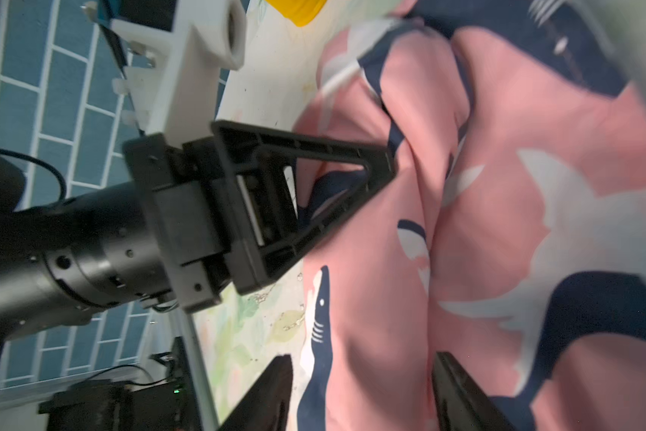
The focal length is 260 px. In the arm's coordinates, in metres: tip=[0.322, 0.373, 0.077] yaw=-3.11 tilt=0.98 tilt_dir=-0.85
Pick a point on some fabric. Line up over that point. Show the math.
Fabric: at (529, 254)
Spot straight below the gripper: (386, 349)
Offset right in the image ≈ 0.050 m
Offset up in the image ≈ 0.038 m
Image right, in the arm's axes = (cos(yaw), sin(yaw)) = (cos(-3.11), sin(-3.11)) = (-1.000, -0.032)
Image up, in the arm's axes = (-sin(yaw), cos(yaw)) = (0.032, -1.000)
Move = offset right × image right + offset up × image up = 0.050 × (-1.000, -0.032) + 0.038 × (0.032, -1.000) = (-0.049, -0.040) m
New position = tip + move = (0.322, 0.373) + (-0.049, -0.040) = (0.273, 0.333) m
Length of the move = √((-0.049)² + (-0.040)²) = 0.063 m
Lined up already (within 0.02 m)? 0.063 ≥ 0.02, so no
